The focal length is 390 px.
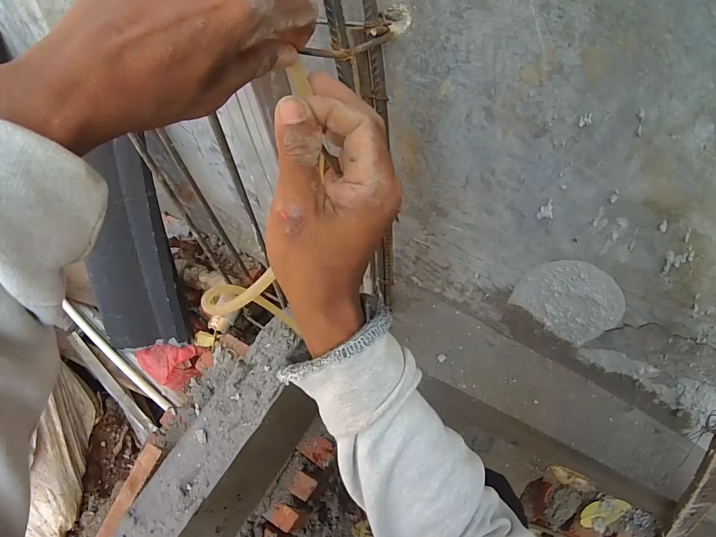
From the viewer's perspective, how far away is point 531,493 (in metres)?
0.567

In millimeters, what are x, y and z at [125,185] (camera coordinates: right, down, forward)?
(-376, -146, 543)

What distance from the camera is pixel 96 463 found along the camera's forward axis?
62.7cm

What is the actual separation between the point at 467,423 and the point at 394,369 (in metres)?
0.462

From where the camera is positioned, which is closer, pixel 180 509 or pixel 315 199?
pixel 315 199

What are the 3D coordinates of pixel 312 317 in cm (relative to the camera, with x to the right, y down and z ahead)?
(-2.6, 2.7, 21.5)

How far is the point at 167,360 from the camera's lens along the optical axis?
28.95 inches

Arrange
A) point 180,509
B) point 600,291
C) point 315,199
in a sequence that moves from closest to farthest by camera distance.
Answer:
point 315,199
point 600,291
point 180,509

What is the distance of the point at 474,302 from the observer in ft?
1.653

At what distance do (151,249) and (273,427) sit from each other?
0.382 metres

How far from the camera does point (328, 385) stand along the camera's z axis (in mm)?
224

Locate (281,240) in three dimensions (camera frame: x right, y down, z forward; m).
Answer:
(-0.039, -0.015, 0.196)

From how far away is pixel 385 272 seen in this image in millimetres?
485

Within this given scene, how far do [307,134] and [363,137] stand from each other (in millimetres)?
30

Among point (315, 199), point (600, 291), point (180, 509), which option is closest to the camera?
point (315, 199)

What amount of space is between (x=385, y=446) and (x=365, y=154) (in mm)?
177

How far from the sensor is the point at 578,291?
36.1 centimetres

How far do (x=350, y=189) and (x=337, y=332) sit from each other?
80 mm

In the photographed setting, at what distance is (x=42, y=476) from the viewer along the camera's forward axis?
48.3 cm

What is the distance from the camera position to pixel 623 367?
1.305 ft

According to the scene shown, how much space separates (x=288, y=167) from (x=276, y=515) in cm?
58.5

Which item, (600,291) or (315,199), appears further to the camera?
(600,291)
